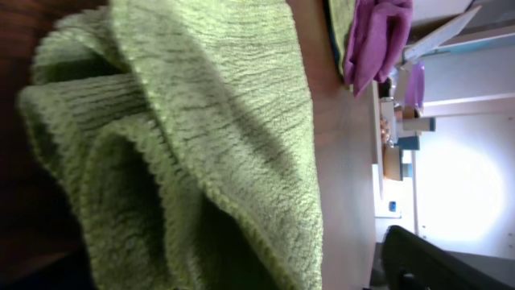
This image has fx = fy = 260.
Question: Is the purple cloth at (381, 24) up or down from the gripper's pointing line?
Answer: up

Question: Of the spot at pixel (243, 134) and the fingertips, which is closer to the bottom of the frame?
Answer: the fingertips

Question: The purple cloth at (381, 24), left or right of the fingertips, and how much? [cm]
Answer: right: 17.0 centimetres

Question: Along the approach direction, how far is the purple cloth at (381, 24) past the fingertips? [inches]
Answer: 12.9 inches

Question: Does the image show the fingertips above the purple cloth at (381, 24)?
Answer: no

